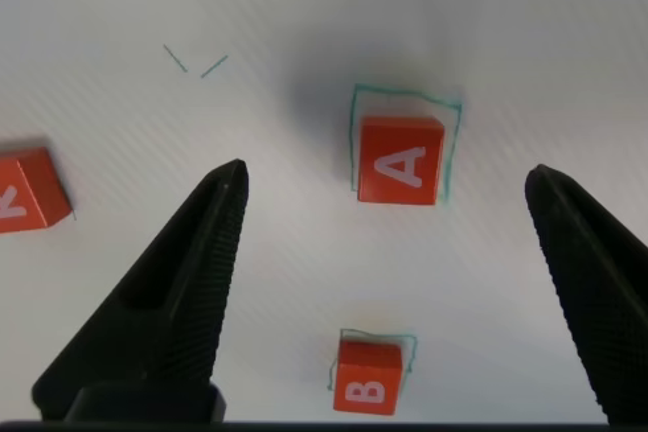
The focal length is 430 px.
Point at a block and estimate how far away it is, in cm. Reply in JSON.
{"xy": [400, 159], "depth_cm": 15.2}
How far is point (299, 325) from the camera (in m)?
0.200
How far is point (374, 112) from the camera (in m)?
0.162
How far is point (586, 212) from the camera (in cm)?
9.9
